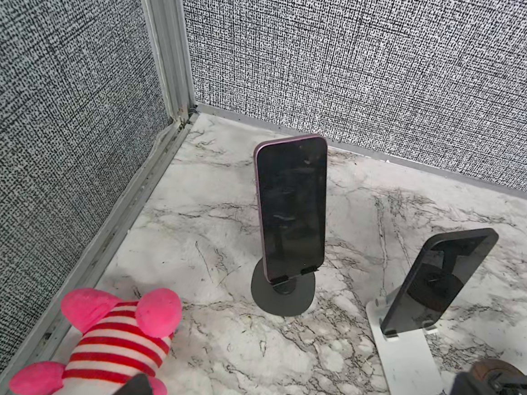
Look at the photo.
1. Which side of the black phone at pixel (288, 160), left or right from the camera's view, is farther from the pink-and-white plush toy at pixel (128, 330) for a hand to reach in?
right
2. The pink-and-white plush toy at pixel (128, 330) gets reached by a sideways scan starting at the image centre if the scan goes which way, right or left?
left
